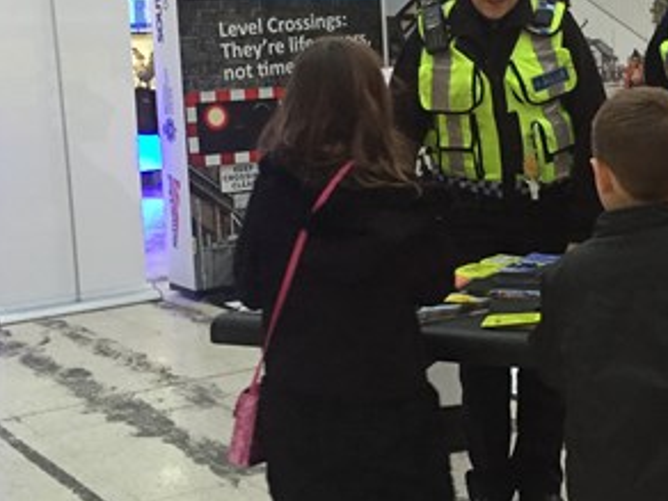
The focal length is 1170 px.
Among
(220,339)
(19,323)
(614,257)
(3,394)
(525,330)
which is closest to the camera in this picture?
(614,257)

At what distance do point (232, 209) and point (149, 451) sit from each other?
2.32 meters

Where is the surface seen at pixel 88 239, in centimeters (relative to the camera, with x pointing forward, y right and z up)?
(595, -120, 6)

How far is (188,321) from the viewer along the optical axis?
18.3ft

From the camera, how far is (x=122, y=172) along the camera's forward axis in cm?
596

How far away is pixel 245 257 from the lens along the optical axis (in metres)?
2.08

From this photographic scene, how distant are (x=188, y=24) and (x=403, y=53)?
2.97m

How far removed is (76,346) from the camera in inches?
206

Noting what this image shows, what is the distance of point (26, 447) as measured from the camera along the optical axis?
155 inches

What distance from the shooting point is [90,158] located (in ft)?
19.3

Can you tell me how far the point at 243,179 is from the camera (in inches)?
235

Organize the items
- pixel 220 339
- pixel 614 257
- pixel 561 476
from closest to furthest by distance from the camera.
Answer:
pixel 614 257 < pixel 220 339 < pixel 561 476

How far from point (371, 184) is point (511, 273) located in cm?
57

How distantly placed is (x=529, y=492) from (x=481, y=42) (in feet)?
3.74

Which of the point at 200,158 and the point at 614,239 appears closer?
the point at 614,239

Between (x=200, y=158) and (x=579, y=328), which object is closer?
(x=579, y=328)

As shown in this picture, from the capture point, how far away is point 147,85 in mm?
11450

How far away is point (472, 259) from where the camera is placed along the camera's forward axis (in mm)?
2881

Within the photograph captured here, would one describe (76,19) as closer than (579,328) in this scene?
No

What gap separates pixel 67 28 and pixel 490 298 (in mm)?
3951

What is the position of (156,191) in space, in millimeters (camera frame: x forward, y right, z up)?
(10805, -1587, 547)

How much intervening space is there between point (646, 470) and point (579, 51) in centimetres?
136

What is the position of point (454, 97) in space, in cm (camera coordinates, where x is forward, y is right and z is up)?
(277, 29, 37)
